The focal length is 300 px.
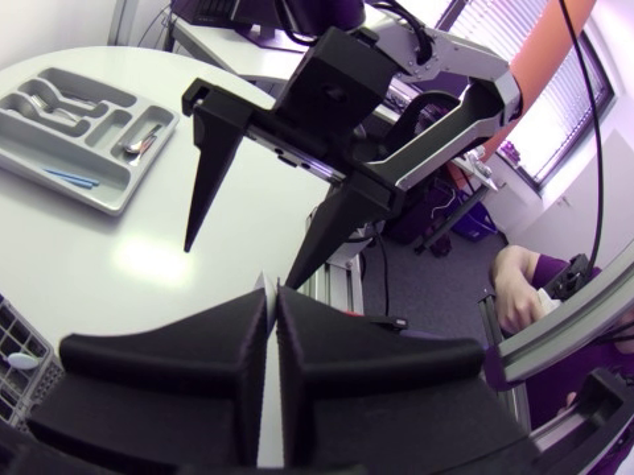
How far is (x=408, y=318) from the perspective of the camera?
5.346 feet

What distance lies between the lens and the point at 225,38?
1009 mm

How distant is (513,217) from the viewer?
3.072 metres

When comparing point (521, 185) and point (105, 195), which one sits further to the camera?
point (521, 185)

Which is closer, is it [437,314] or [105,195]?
[105,195]

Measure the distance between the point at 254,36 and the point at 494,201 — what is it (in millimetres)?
2969

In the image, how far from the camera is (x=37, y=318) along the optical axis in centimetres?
22.1

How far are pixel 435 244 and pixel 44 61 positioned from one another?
7.979ft

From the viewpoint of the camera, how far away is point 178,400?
36mm

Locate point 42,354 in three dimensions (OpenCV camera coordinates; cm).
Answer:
(-20.1, 9.7, 14.2)

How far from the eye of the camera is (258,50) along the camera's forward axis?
107.4 centimetres

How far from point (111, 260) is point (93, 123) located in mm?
249

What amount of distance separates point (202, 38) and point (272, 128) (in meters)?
1.101

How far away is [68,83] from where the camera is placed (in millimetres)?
401

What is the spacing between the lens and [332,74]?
13.1cm

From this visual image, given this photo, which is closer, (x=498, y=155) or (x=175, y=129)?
(x=175, y=129)

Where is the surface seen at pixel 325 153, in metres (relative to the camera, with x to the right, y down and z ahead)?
(0.006, -0.051, 0.178)

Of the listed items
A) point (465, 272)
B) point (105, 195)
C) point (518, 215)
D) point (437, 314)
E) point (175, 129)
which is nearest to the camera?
point (105, 195)

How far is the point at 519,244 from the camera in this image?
9.717 ft

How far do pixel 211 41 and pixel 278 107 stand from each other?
109.2cm

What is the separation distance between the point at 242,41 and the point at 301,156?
1235mm

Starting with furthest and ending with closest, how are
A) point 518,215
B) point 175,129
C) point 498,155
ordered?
point 518,215 → point 498,155 → point 175,129

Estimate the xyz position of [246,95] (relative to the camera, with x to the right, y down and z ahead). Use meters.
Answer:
(-0.189, -0.396, 0.751)
